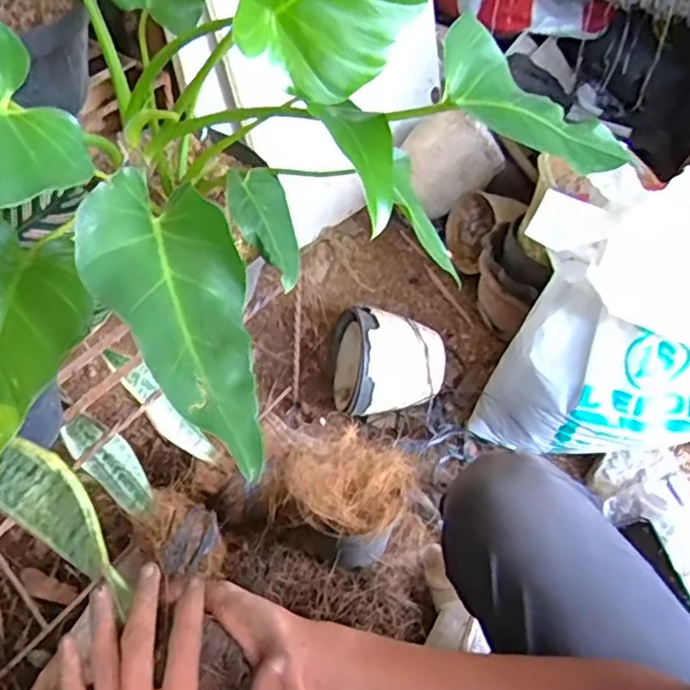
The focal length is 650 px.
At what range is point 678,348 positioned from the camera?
0.826 m

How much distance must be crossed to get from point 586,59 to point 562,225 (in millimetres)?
1016

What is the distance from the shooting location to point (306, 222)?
4.600ft

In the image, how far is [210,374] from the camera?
400mm

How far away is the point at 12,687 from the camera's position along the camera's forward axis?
72.2cm

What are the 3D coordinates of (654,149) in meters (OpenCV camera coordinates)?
(0.688, -0.434, 1.471)

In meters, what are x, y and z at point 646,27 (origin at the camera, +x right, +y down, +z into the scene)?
(0.598, -0.626, 1.322)

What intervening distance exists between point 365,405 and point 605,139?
1.889 ft

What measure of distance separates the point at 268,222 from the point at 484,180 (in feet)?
2.515

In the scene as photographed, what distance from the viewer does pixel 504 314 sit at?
45.82 inches

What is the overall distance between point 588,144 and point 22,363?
456 mm

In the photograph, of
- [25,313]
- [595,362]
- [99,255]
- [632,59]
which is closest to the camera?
[99,255]

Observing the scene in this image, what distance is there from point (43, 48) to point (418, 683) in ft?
2.086

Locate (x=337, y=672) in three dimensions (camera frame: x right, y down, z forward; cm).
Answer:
(-0.5, 20.6, 39.9)

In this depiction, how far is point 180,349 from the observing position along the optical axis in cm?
40.1

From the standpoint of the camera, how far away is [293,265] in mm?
633

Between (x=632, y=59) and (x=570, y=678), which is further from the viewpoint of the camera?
(x=632, y=59)

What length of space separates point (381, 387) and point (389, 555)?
27.1 cm

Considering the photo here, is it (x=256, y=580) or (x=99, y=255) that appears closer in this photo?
(x=99, y=255)

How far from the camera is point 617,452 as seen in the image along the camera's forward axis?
37.76 inches

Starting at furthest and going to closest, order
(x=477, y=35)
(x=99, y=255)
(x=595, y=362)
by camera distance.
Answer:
(x=595, y=362) > (x=477, y=35) > (x=99, y=255)

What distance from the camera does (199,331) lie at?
41.1cm
